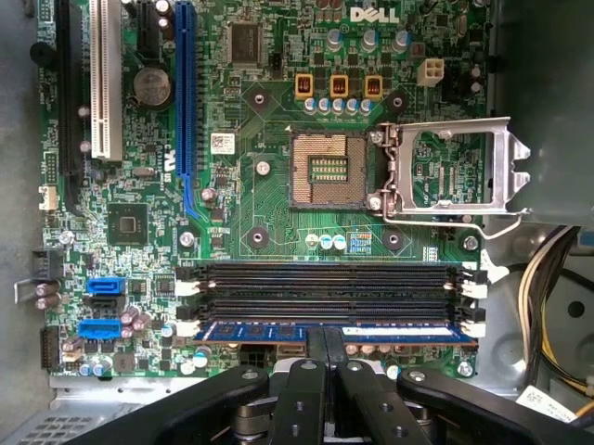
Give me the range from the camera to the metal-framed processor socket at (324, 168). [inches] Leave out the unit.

7.9

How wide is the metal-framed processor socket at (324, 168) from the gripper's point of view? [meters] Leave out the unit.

0.040

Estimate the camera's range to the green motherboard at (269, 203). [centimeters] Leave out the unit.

20.2

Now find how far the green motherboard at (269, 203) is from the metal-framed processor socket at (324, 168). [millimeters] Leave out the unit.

35

